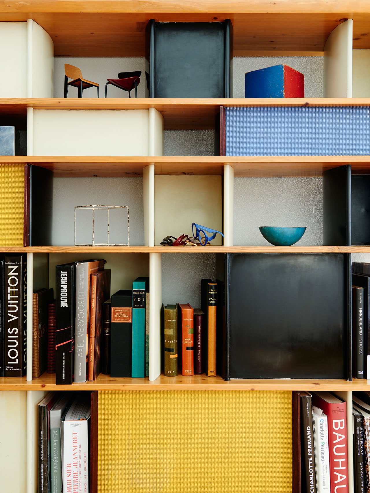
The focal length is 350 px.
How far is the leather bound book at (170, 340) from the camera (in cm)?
133.1
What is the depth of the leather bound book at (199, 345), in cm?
135.7
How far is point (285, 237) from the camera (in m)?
1.310
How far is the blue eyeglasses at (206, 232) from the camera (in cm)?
139.0
